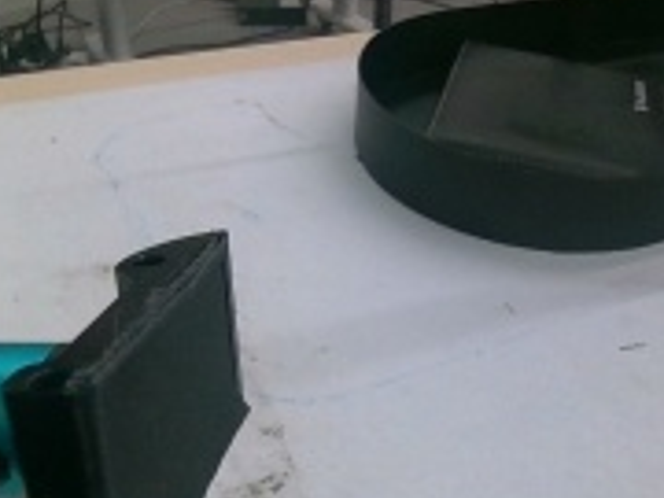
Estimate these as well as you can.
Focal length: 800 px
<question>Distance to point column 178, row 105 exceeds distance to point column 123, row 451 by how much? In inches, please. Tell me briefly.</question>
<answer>Roughly 11.0 inches.</answer>
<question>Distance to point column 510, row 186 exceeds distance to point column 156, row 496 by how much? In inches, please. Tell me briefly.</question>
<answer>Roughly 7.0 inches.</answer>
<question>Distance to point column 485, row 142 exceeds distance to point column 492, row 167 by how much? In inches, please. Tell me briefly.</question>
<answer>Roughly 1.7 inches.</answer>
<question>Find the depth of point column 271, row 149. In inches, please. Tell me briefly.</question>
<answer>The camera is 12.8 inches from point column 271, row 149.</answer>
